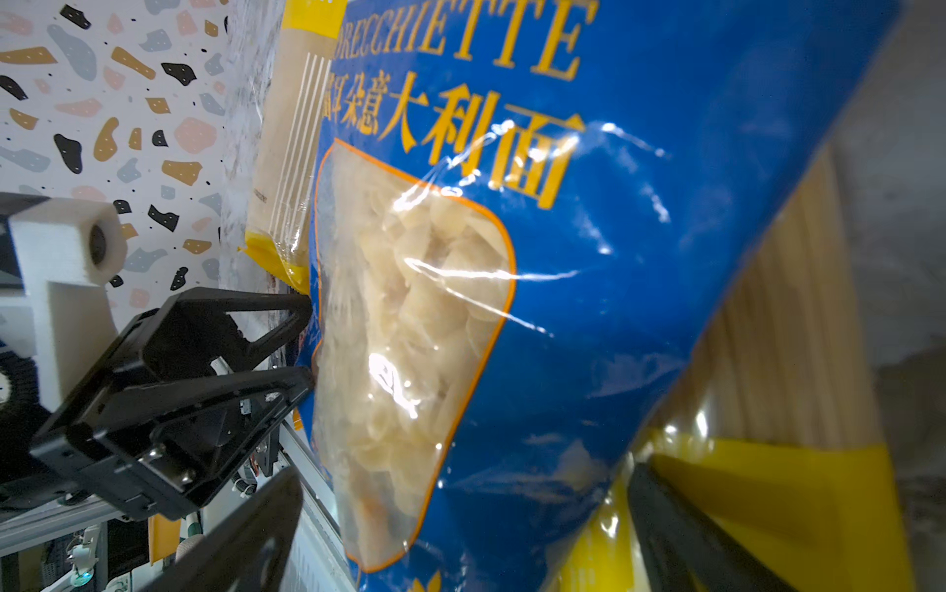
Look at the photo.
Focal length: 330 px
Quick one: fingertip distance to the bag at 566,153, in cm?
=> 8.4 centimeters
